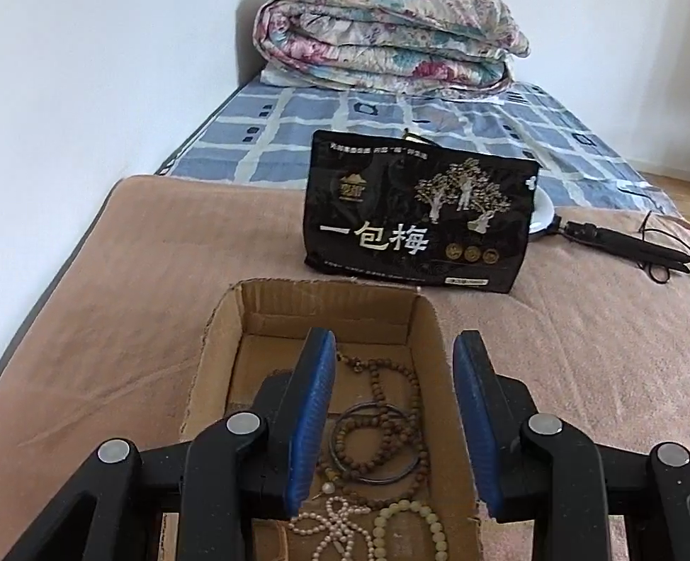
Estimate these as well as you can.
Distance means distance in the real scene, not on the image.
Prompt: Give me the direct distance from point (667, 331) to point (624, 128).
Response: about 161.9 centimeters

Prompt: Along the viewing direction, how far away is point (667, 331)?
Response: about 42.0 centimeters

Prompt: Not the pixel distance, the real one: how far is point (503, 58) from point (40, 95)?
Response: about 109.6 centimeters

Prompt: Depth of point (530, 173) from the viewer?
Response: about 40.8 centimeters

